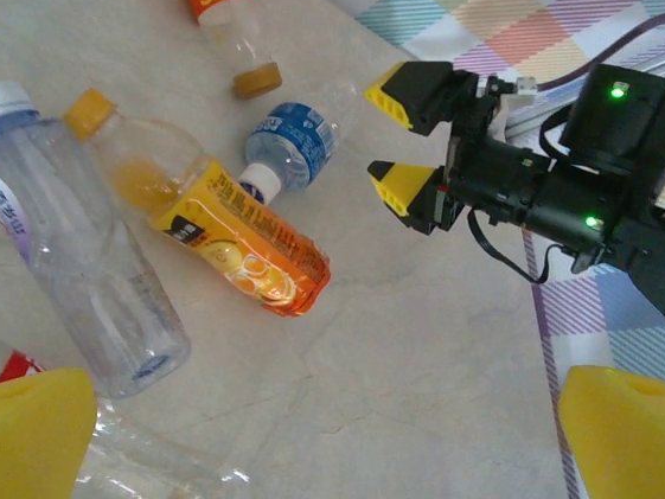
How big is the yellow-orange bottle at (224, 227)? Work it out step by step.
Physical span ≈ 19.9 cm
Edges: (78, 99), (311, 304)
Span in the image = √((311 − 78)² + (304 − 99)²) = 310 px
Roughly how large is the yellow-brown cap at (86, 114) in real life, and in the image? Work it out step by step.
Physical span ≈ 2.8 cm
Edges: (73, 130), (104, 96)
Span in the image = √((104 − 73)² + (130 − 96)²) = 46 px
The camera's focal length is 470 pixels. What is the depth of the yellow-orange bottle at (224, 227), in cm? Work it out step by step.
Depth = focal length × physical span / span in the image = 470 × 19.9 / 310 = 30.2 cm
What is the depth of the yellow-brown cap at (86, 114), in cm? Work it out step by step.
Depth = focal length × physical span / span in the image = 470 × 2.8 / 46 = 28.6 cm
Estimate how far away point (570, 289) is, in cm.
76.5
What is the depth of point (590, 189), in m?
0.304
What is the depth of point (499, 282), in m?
0.670
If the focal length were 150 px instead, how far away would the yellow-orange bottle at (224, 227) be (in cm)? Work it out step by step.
Depth = focal length × physical span / span in the image = 150 × 19.9 / 310 = 9.6 cm
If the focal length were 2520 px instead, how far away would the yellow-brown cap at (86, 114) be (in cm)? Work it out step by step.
Depth = focal length × physical span / span in the image = 2520 × 2.8 / 46 = 153.4 cm
